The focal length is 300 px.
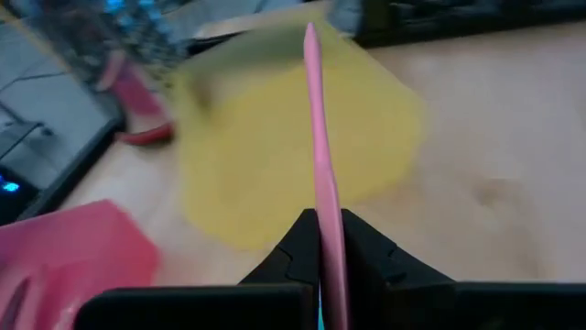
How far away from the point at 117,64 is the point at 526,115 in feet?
1.318

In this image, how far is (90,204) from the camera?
0.247 m

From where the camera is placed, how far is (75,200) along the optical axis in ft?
1.232

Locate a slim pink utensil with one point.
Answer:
(315, 119)

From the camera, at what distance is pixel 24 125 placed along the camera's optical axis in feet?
8.508

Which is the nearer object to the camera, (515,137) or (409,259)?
(409,259)

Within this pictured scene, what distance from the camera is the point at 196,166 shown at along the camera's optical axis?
34.4 cm

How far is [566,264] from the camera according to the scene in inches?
6.92

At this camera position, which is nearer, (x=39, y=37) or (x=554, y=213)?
(x=554, y=213)

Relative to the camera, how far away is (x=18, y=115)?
2.996 metres

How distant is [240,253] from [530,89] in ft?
0.975

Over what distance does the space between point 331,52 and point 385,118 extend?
0.458 ft

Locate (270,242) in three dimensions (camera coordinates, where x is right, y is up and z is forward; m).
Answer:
(-0.021, -0.062, 0.249)

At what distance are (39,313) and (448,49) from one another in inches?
19.61

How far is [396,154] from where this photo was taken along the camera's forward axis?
0.266 m

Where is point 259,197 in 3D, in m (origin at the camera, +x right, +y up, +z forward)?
(-0.034, -0.028, 0.285)

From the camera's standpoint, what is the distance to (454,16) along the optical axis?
342 mm

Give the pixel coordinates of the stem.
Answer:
(322,225)

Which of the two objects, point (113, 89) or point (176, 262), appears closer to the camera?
point (176, 262)
